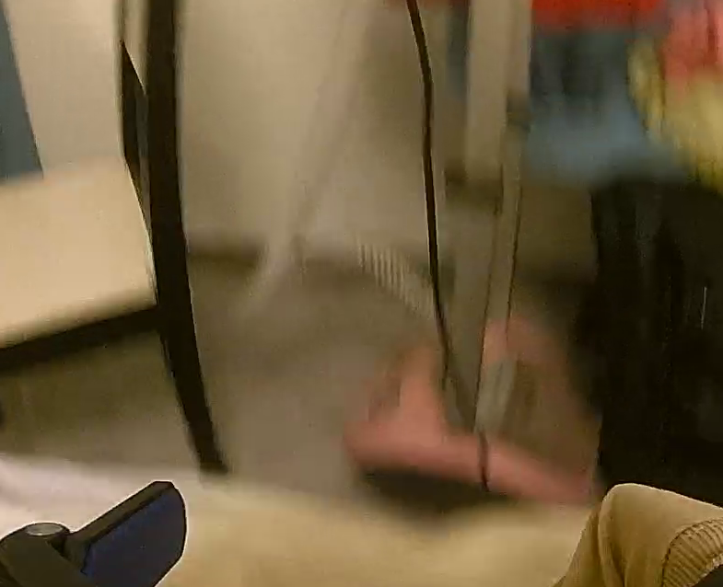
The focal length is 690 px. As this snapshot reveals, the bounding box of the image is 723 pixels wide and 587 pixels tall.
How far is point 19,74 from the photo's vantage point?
1.306 m

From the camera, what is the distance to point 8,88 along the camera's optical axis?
127.9 centimetres

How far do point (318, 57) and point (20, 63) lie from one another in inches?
26.51

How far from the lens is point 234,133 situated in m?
1.287

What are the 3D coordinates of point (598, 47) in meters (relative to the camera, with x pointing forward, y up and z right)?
(0.924, 0.366, 0.343)

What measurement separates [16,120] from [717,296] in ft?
4.480

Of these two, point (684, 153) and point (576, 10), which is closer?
point (576, 10)

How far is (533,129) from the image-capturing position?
2.710 feet

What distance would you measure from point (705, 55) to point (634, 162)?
186 millimetres

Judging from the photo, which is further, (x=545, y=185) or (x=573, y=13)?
(x=545, y=185)

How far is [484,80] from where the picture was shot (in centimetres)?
55.6

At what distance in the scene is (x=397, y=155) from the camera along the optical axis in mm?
1186

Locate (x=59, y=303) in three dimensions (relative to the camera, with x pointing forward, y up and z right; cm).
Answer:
(68.4, -0.8, -32.2)

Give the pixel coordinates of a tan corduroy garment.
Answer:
[657, 560]

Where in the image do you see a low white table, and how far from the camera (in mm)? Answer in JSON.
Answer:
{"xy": [12, 266], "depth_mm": 744}

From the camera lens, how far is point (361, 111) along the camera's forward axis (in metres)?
1.160

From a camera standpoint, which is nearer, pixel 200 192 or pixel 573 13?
pixel 573 13

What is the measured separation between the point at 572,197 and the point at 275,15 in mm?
626

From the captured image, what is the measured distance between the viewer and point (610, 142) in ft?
2.611
